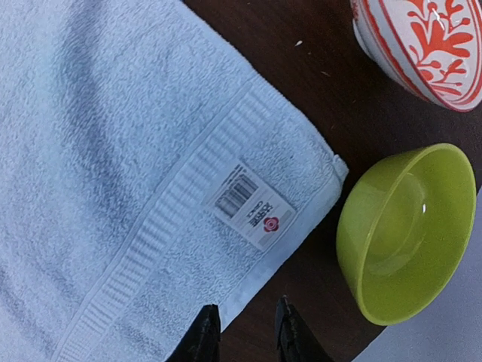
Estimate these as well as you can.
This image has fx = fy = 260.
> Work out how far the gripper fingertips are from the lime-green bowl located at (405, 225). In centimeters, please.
13.8 centimeters
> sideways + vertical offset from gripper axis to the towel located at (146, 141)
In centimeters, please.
left: 5.1 centimeters and up: 5.6 centimeters
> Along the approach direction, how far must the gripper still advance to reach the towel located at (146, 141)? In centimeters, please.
5.5 centimeters
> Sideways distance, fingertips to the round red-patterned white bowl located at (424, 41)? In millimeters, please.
right: 125 millimeters
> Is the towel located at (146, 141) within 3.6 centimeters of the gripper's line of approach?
no
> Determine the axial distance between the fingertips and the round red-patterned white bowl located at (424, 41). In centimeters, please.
9.6 centimeters
